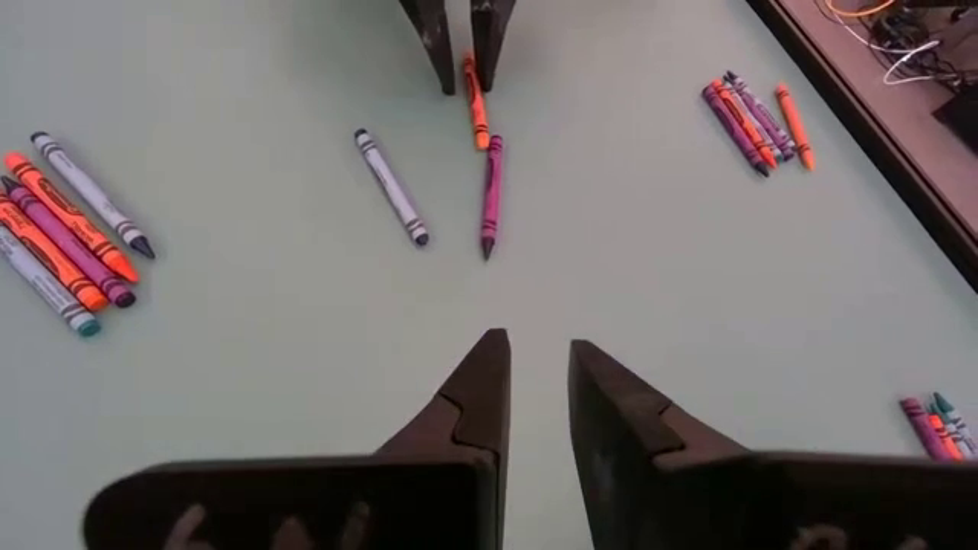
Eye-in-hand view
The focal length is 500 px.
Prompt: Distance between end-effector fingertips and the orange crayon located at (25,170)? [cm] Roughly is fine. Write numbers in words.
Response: twenty-six centimetres

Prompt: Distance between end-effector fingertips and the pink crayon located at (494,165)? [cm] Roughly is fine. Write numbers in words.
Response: twenty-one centimetres

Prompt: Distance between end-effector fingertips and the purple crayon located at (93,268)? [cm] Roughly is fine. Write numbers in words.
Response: twenty-one centimetres

